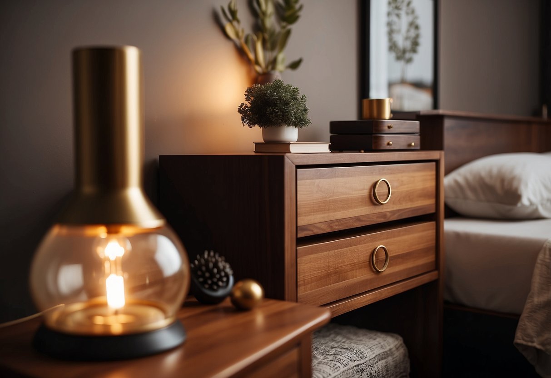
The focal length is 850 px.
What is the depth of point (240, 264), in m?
1.685
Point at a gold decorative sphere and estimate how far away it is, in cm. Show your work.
Pixel: (247, 294)
Endpoints: (231, 301), (263, 287)
Size in the image = sqrt((263 - 231)^2 + (301 - 287)^2) = 35 px
Physical size: about 5.9 cm
Depth = focal length * physical size / size in the image = 850 * 5.9 / 35 = 143.3 cm
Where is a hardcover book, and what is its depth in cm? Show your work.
Pixel: (292, 147)
Endpoints: (255, 146), (328, 147)
Size in the image = sqrt((328 - 255)^2 + (147 - 146)^2) = 73 px
Physical size: about 15.5 cm
Depth = focal length * physical size / size in the image = 850 * 15.5 / 73 = 180.5 cm
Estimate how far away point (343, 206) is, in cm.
177.3
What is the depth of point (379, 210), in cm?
188.3
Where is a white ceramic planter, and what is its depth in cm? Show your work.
Pixel: (280, 134)
Endpoints: (262, 134), (298, 133)
Size in the image = sqrt((298 - 262)^2 + (134 - 133)^2) = 36 px
Physical size: about 7.6 cm
Depth = focal length * physical size / size in the image = 850 * 7.6 / 36 = 179.4 cm
